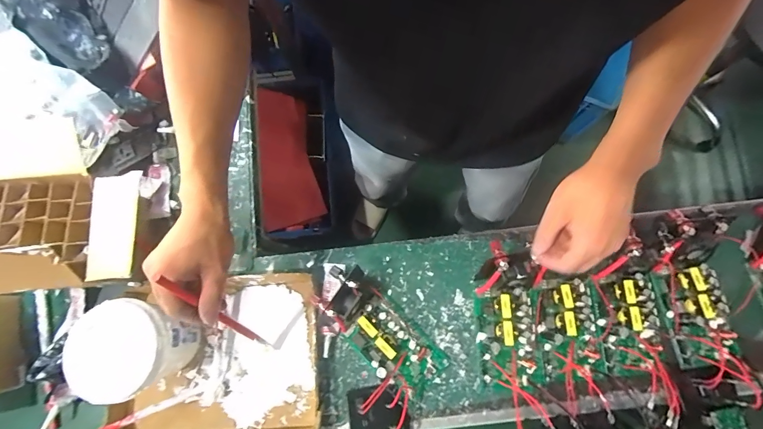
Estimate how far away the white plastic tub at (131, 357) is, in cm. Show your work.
Endpoints: (62, 349), (199, 349)
Actual size: about 19.9 cm
Size in the image = 199 - 62 = 137 px
Focal length: about 340 px
Depth = focal length * actual size / size in the image = 340 * 19.9 / 137 = 49.4 cm
